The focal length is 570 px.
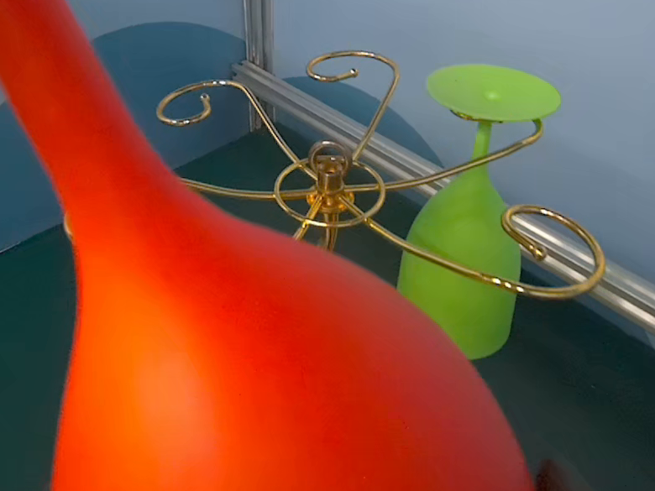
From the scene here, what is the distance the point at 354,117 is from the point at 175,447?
78.9cm

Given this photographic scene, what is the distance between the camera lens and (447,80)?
1.111 ft

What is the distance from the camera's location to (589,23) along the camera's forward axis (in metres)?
0.535

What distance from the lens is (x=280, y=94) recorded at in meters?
0.857

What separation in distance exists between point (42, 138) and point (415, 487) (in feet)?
0.177

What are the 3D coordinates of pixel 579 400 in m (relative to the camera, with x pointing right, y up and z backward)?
(0.245, -0.137, -0.591)

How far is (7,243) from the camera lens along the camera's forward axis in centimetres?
76.7

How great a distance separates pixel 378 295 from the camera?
75mm

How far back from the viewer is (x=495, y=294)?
1.227ft

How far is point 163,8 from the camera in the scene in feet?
2.497

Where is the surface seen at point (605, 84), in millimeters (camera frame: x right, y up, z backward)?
(270, 150, -554)

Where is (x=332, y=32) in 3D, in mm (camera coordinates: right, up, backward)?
(7, 288, -782)

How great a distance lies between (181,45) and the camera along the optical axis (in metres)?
0.811

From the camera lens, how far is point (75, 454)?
6.8 cm
